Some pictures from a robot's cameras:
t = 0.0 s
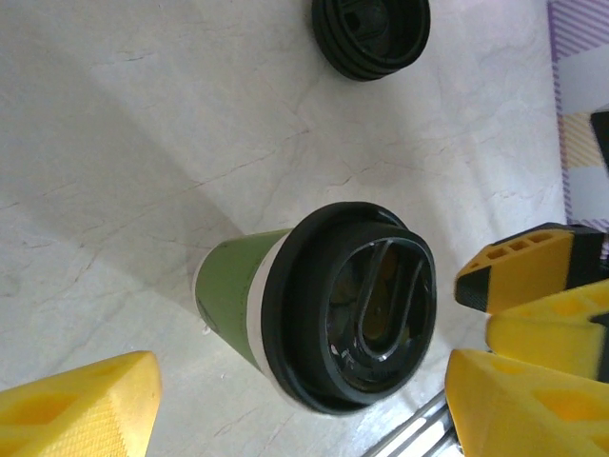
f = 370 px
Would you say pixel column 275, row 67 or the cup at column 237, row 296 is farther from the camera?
Probably pixel column 275, row 67.
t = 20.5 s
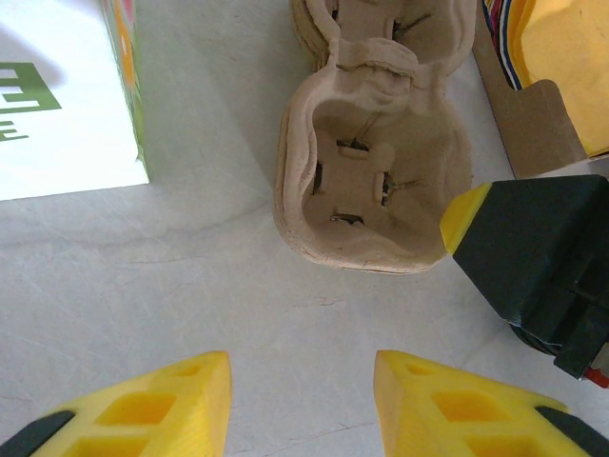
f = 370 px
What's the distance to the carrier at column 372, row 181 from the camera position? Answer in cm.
Roughly 24.3 centimeters from the viewpoint.
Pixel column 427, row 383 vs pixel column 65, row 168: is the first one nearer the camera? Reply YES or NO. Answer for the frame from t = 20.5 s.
YES.
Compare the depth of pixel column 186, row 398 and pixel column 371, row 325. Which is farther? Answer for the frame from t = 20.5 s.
Pixel column 371, row 325 lies farther out.
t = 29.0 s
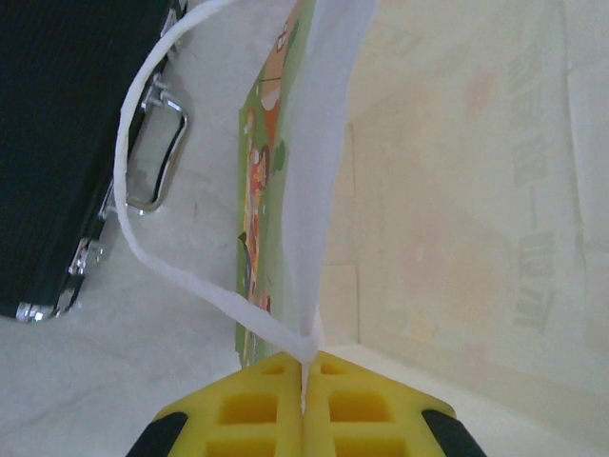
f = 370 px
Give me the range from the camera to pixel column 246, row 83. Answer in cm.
Looks like 35.9 centimeters.
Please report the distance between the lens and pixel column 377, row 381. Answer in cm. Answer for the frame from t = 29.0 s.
7.3 centimeters, roughly.
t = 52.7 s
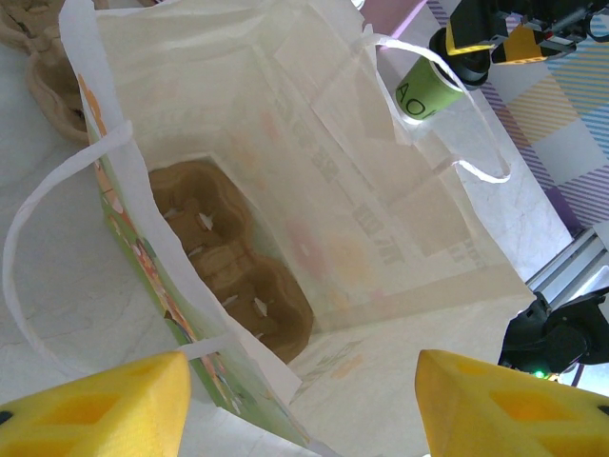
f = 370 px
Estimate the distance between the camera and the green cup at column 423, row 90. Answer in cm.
About 49.4 centimeters from the camera.
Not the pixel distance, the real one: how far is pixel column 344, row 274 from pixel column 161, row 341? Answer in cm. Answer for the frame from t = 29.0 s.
17.1 centimeters
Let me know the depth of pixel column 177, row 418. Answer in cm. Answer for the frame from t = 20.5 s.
Looks like 6.1 centimeters.
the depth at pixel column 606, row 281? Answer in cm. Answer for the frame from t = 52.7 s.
62.5 centimeters, roughly.
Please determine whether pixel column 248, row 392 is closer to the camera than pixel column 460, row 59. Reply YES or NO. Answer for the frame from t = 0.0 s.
YES.
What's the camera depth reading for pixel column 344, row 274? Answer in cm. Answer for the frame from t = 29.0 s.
It's roughly 28.5 centimeters from the lens.
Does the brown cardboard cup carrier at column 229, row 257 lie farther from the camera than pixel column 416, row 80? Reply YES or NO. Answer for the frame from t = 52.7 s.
NO.
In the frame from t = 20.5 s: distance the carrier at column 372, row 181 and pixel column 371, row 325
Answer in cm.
Approximately 9.6 centimeters.
